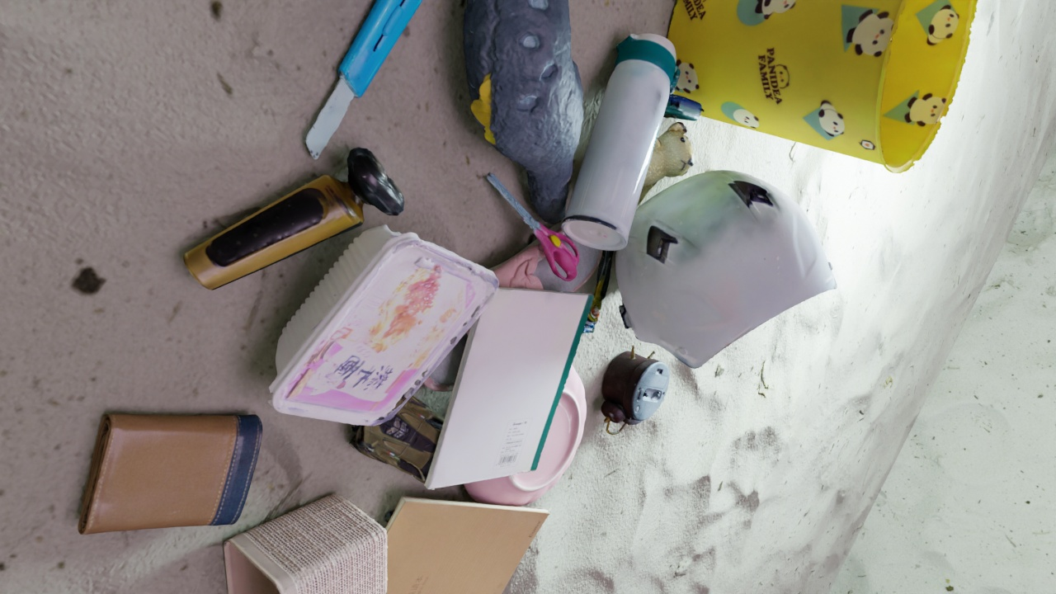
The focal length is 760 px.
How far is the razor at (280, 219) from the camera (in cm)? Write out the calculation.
Opposite edges: (202, 285), (385, 171)
Real span across the line of sight ≈ 15.8 cm
Span in the image = √((385 − 202)² + (285 − 171)²) = 216 px
Distance from the camera = focal length × real span / span in the image = 760 × 15.8 / 216 = 55.6 cm
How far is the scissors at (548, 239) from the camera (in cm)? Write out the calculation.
Opposite edges: (492, 173), (570, 281)
Real span across the line of sight ≈ 12.9 cm
Span in the image = √((570 − 492)² + (281 − 173)²) = 133 px
Distance from the camera = focal length × real span / span in the image = 760 × 12.9 / 133 = 73.7 cm
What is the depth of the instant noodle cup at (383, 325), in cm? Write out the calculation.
Opposite edges: (441, 246), (304, 418)
Real span across the line of sight ≈ 17.6 cm
Span in the image = √((441 − 304)² + (418 − 246)²) = 220 px
Distance from the camera = focal length × real span / span in the image = 760 × 17.6 / 220 = 60.8 cm
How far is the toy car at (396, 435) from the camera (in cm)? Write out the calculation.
Opposite edges: (351, 427), (430, 464)
Real span across the line of sight ≈ 8.3 cm
Span in the image = √((430 − 351)² + (464 − 427)²) = 87 px
Distance from the camera = focal length × real span / span in the image = 760 × 8.3 / 87 = 72.5 cm
